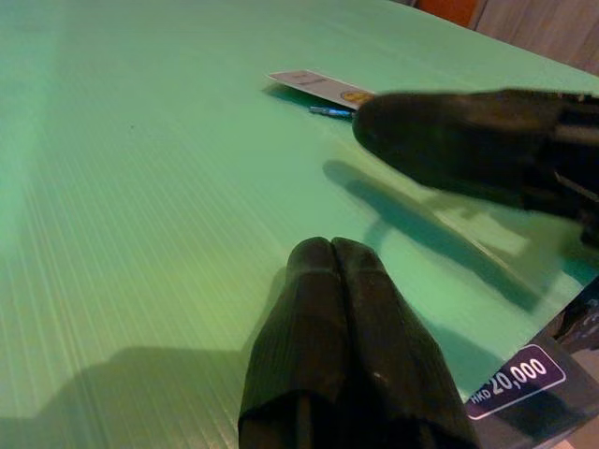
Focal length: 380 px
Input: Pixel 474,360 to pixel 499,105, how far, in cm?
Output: 6.8 cm
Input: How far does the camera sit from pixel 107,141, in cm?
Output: 16.3 cm
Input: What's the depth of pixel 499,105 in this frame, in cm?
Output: 9.5 cm
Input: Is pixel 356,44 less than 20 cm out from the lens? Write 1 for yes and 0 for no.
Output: 0
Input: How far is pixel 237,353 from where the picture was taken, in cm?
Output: 9.8 cm
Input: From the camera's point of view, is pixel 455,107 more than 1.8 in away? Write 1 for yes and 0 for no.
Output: 1
